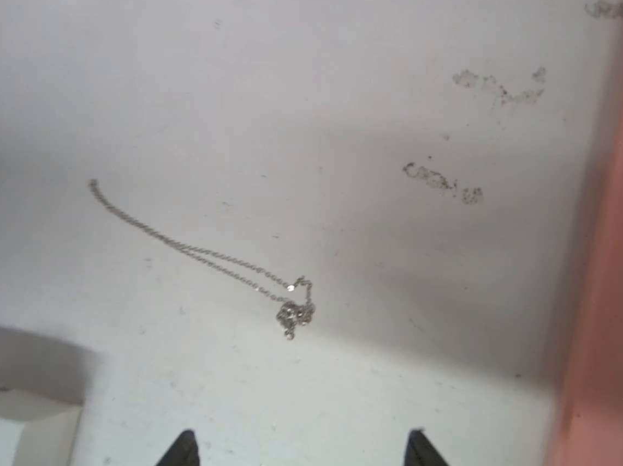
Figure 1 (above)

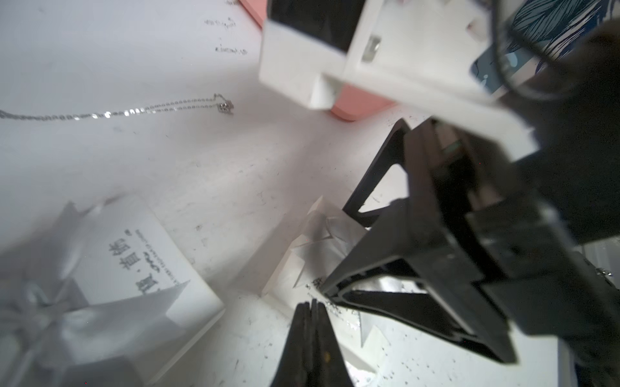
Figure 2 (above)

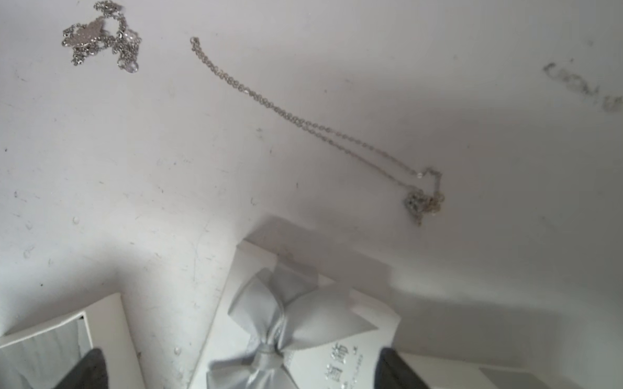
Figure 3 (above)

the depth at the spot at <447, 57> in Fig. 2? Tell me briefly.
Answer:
6.5 centimetres or so.
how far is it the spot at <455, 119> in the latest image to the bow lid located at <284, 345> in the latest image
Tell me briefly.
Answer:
13.2 centimetres
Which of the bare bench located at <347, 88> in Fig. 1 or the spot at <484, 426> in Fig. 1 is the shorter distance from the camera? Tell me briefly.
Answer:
It's the spot at <484, 426> in Fig. 1.
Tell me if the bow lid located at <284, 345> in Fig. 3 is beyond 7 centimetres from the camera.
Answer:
yes
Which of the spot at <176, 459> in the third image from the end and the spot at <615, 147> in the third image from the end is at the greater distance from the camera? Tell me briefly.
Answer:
The spot at <615, 147> in the third image from the end is deeper.
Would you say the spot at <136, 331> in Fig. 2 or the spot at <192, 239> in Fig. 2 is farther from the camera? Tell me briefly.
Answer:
The spot at <192, 239> in Fig. 2 is the farther one.
